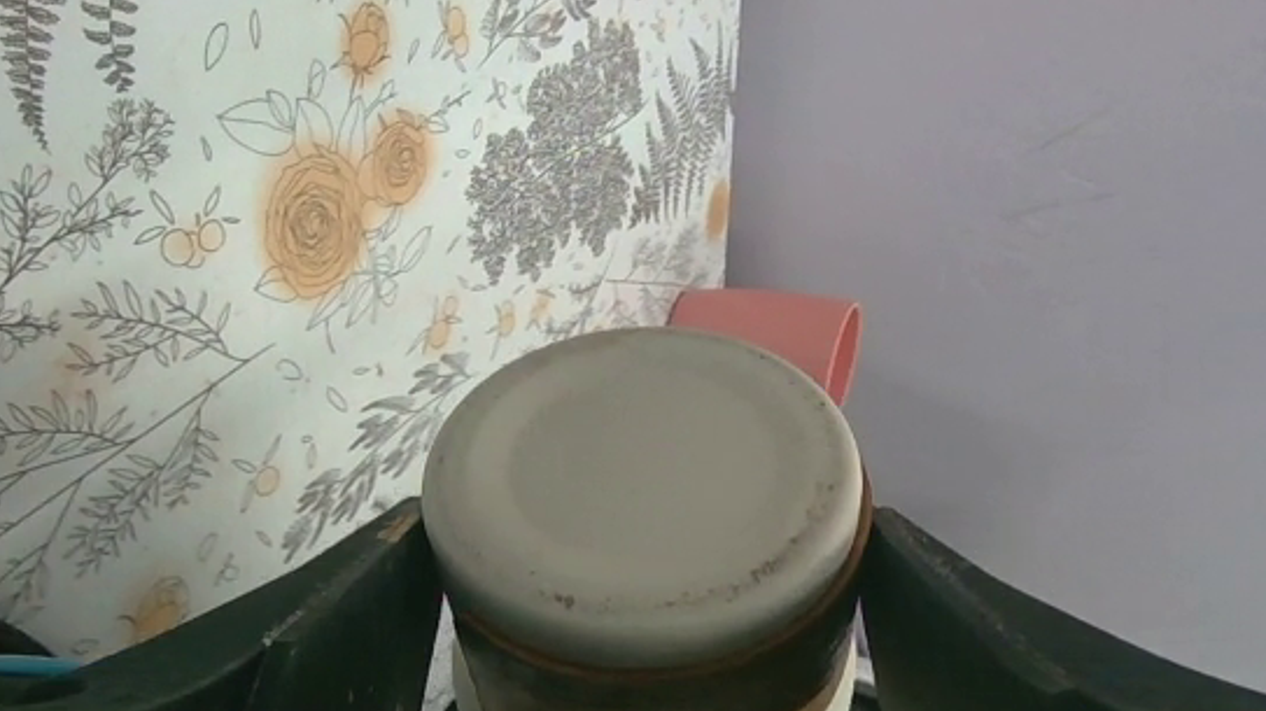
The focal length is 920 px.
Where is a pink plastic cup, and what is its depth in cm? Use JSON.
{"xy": [807, 329], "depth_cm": 52.0}
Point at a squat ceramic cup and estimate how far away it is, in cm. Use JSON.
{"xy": [646, 509], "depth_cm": 12.6}
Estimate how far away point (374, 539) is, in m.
0.124
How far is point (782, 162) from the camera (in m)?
0.633
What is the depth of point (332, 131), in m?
0.262
